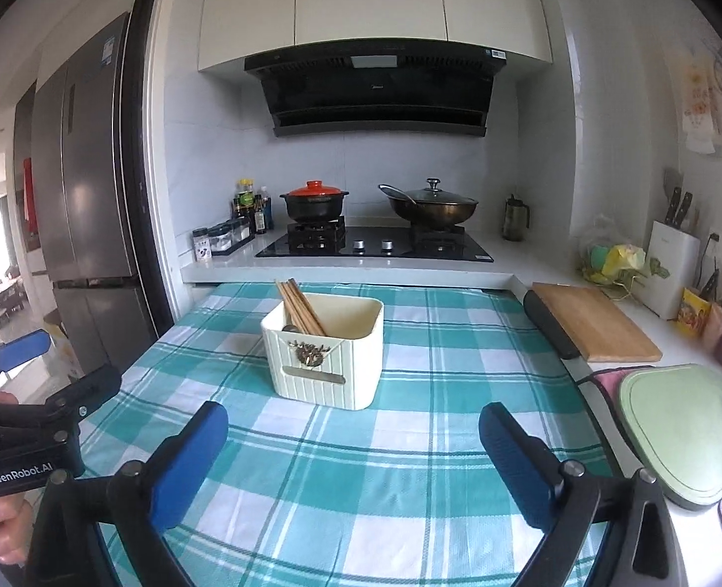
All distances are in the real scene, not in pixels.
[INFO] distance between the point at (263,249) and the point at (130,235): 487 millimetres
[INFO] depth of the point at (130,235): 791 millimetres
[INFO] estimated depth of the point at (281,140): 1245 millimetres
